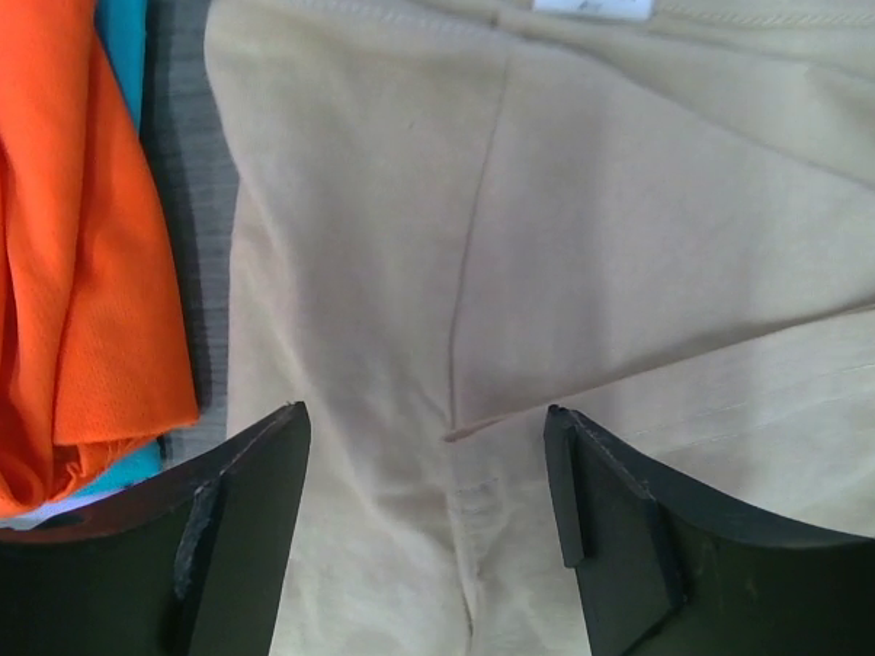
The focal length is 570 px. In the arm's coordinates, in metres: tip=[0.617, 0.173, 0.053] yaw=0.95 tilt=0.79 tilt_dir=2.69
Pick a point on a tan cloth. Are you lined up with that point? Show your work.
Tan cloth: pixel (509, 211)
Spot straight below the gripper: (443, 398)
Gap right in the image ≈ 0.019 m
Gap up in the image ≈ 0.056 m
Image right, in the arm's axes = (cos(yaw), sin(yaw)) = (cos(0.95), sin(0.95)) = (0.582, 0.813)
Image up, in the arm's axes = (-sin(yaw), cos(yaw)) = (-0.813, 0.582)
Move = gap right × image right + gap up × image up = 0.019 × (0.582, 0.813) + 0.056 × (-0.813, 0.582) = (-0.034, 0.048) m
New position = tip + move = (0.617, 0.173) + (-0.034, 0.048) = (0.583, 0.221) m
Length of the move = √((-0.034)² + 0.048²) = 0.059 m
Lined up (within 0.02 m)? 0.059 ≥ 0.02, so no
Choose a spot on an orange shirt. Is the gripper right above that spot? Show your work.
Orange shirt: pixel (79, 345)
Spot straight below the gripper: (443, 398)
Gap right in the image ≈ -0.092 m
Gap up in the image ≈ 0.018 m
Image right, in the arm's axes = (cos(yaw), sin(yaw)) = (cos(0.95), sin(0.95)) = (0.582, 0.813)
Image up, in the arm's axes = (-sin(yaw), cos(yaw)) = (-0.813, 0.582)
Move = gap right × image right + gap up × image up = -0.092 × (0.582, 0.813) + 0.018 × (-0.813, 0.582) = (-0.068, -0.064) m
New position = tip + move = (0.617, 0.173) + (-0.068, -0.064) = (0.549, 0.109) m
Length of the move = √((-0.068)² + (-0.064)²) = 0.093 m
Lined up (within 0.02 m)? 0.093 ≥ 0.02, so no
